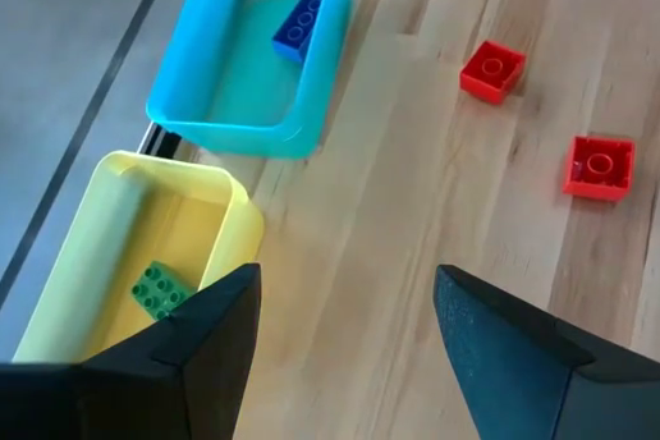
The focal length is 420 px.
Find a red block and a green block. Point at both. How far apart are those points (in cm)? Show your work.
Red block: pixel (491, 70), depth ≈ 28.8 cm
Green block: pixel (159, 292), depth ≈ 31.3 cm
Gap in the image plane ≈ 28.9 cm
Depth gap = 31.3 - 28.8 = 2.5 cm
Straight-line distance = √(gap in the image plane² + depth gap²) = √(28.9² + 2.5²) = 29.0 cm
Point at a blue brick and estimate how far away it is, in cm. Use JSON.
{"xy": [293, 36], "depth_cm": 34.2}
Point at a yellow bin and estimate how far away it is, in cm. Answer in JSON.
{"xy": [168, 211], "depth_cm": 35.6}
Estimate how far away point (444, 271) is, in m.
0.10
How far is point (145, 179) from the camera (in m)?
0.34
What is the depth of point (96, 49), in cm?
189.4
